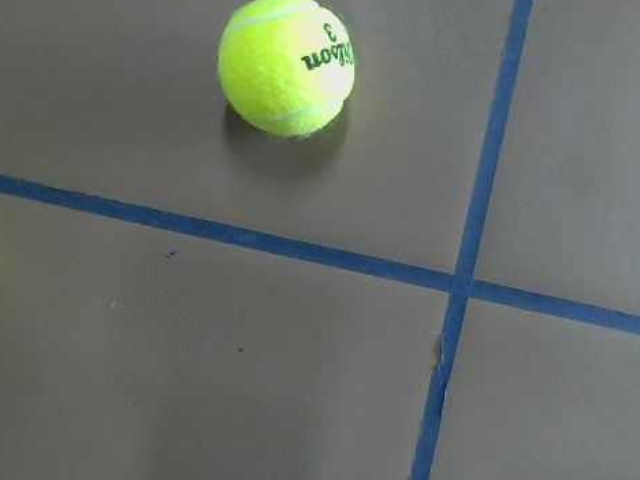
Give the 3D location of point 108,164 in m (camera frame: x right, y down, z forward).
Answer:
(-0.117, -0.042, 0.363)

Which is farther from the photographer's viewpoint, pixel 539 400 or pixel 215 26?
pixel 215 26

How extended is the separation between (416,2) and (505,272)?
15.9cm

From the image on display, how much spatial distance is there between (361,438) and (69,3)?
294 millimetres

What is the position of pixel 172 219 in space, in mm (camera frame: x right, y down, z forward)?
(-81, -11, 358)

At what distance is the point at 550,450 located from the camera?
0.331 m

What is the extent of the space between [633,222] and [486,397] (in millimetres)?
126

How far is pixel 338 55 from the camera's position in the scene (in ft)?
0.984

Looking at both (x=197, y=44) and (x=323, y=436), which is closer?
(x=323, y=436)

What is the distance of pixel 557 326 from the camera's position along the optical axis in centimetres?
33.5

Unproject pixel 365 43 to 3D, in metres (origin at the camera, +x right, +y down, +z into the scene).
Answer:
(0.026, -0.110, 0.355)

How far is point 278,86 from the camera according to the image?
0.296 metres

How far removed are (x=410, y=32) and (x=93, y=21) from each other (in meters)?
0.179

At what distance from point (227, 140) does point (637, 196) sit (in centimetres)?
22.9

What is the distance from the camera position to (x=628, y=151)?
33.8 centimetres

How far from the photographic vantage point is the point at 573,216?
0.338 meters

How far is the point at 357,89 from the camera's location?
1.158ft

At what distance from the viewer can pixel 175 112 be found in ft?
1.188

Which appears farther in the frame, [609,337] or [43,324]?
[43,324]

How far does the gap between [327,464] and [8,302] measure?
197 mm

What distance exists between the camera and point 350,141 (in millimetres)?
352
